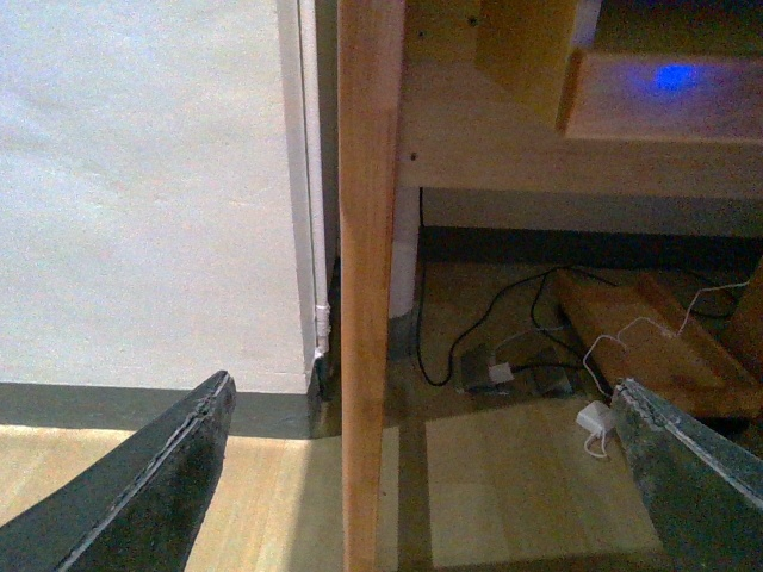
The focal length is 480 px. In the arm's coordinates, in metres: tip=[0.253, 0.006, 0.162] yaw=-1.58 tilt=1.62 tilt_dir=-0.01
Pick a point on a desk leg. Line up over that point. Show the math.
Desk leg: pixel (370, 23)
Going straight down, the gripper lands: below the image
Offset right in the image ≈ -0.017 m
Offset up in the image ≈ 0.223 m
Image right, in the arm's axes = (cos(yaw), sin(yaw)) = (cos(-1.58), sin(-1.58)) = (-0.009, -1.000)
Image up, in the arm's axes = (-sin(yaw), cos(yaw)) = (1.000, -0.009)
Move = offset right × image right + offset up × image up = -0.017 × (-0.009, -1.000) + 0.223 × (1.000, -0.009) = (0.223, 0.015) m
New position = tip + move = (0.253, 0.006) + (0.223, 0.015) = (0.476, 0.021) m
Distance to move = √(0.223² + 0.015²) = 0.224 m
Lined up already (within 0.02 m)? 0.224 ≥ 0.02, so no
